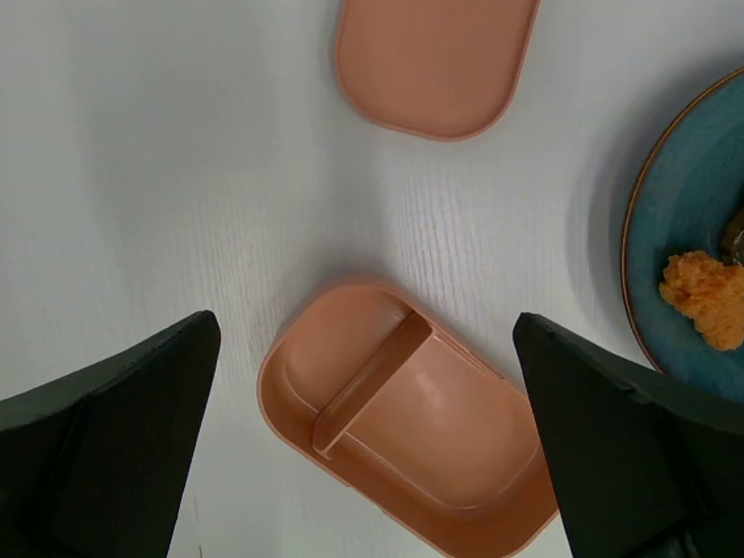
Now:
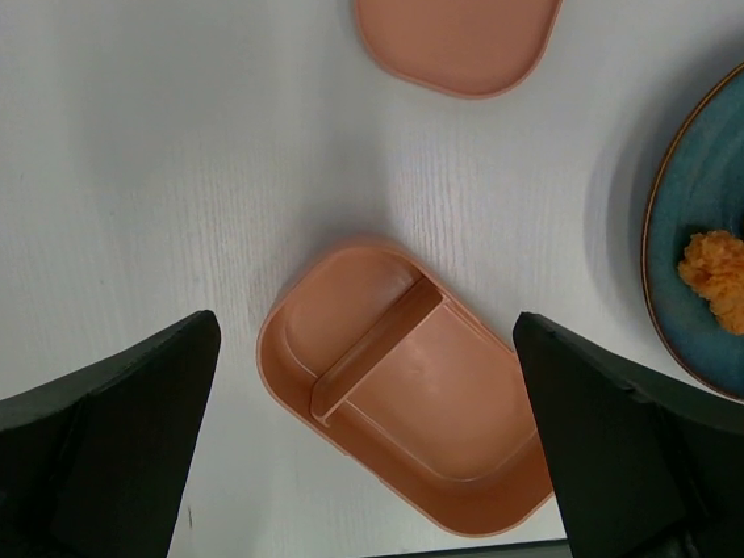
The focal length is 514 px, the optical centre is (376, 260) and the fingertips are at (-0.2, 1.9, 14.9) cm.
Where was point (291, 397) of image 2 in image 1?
[292, 433]
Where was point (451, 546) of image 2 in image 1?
out of view
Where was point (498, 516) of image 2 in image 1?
[502, 542]
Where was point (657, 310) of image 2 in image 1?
[642, 331]
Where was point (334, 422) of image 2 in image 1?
[335, 454]
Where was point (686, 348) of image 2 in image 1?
[674, 366]
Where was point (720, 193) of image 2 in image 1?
[694, 216]
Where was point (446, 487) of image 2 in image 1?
[450, 515]
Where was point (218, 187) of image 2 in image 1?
[217, 234]
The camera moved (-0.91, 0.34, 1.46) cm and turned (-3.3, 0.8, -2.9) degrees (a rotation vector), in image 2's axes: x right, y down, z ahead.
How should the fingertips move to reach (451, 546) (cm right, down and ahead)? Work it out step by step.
Match in image 1: out of view, so can't triangulate
Depth by eye ≈ 34.2 cm
Right of the camera ≈ 5.0 cm
Down from the camera ≈ 19.3 cm
Offset = (right, down, depth) - fingertips = (5.0, 19.3, 34.2) - (-0.2, 1.9, 14.9) = (5.2, 17.4, 19.3) cm
Is that point where the fingertips would close? no
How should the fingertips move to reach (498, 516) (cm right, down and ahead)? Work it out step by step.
Match in image 1: (502, 542)
Lens distortion: small
Without the rotation = (502, 542) rotated by (3.3, -0.8, 2.9) degrees = (478, 509)
Disparity in x = 478 - 498 = -20 px
Pixels from centre = 478 - 376 = 102 px
Depth = (focal length * move right - pixels from centre * move ahead) / disparity = (514 * (-0.91) - 102 * 1.46) / (-20) = (-467.74 - 148.92) / (-20) = -616.66 / (-20) = 30.8 cm
Right of the camera ≈ 7.4 cm
Down from the camera ≈ 15.5 cm
Offset = (right, down, depth) - fingertips = (7.4, 15.5, 30.8) - (-0.2, 1.9, 14.9) = (7.6, 13.6, 15.9) cm
Is that point where the fingertips would close? no
